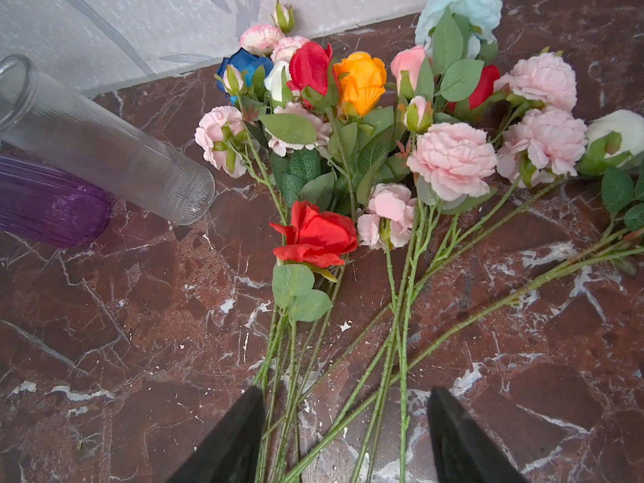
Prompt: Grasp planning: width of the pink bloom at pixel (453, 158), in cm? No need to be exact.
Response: 7 cm

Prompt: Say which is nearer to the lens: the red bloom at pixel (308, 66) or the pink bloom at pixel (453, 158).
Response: The pink bloom

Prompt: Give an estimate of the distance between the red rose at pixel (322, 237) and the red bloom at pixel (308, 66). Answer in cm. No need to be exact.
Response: 16 cm

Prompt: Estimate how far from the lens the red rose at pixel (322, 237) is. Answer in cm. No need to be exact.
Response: 26 cm

